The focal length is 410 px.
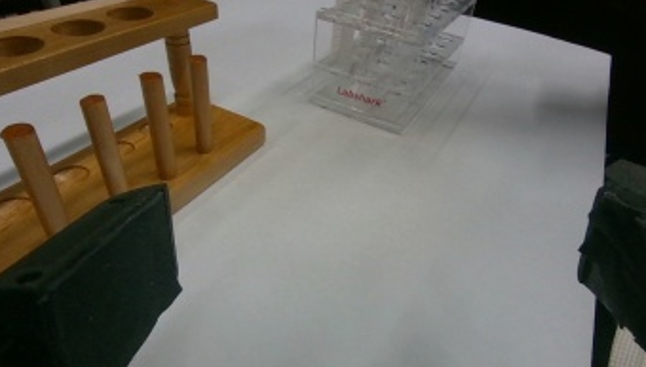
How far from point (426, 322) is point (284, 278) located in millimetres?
69

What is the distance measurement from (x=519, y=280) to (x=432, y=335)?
2.44 inches

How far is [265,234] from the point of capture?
21.9 centimetres

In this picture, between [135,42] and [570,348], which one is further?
[135,42]

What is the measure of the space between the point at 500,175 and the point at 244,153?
17.2cm

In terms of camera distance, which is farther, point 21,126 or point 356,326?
point 356,326

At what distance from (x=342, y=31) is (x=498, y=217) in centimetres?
16.2

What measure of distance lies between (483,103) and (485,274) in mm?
200

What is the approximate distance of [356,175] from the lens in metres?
0.27

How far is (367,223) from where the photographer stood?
23.2 centimetres

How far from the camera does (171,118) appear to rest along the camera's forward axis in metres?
0.27

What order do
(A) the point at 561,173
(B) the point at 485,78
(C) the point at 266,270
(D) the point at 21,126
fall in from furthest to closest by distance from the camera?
(B) the point at 485,78 → (A) the point at 561,173 → (C) the point at 266,270 → (D) the point at 21,126

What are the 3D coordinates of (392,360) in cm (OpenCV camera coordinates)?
(2.9, 7.4, 17.0)

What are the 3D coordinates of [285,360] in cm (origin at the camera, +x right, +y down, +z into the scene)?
(-1.5, 7.2, 16.7)

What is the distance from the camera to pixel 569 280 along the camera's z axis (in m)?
0.21

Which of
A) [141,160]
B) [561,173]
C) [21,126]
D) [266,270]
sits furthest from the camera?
[561,173]

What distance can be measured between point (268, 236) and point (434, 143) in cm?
15.0

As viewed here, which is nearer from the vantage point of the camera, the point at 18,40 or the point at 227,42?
the point at 18,40

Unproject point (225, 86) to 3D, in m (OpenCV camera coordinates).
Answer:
(-0.080, -0.080, 0.344)

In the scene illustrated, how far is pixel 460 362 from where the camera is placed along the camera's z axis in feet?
0.56

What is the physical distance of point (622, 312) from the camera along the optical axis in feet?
0.24

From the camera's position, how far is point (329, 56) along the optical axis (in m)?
0.30

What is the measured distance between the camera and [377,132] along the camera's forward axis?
308 millimetres
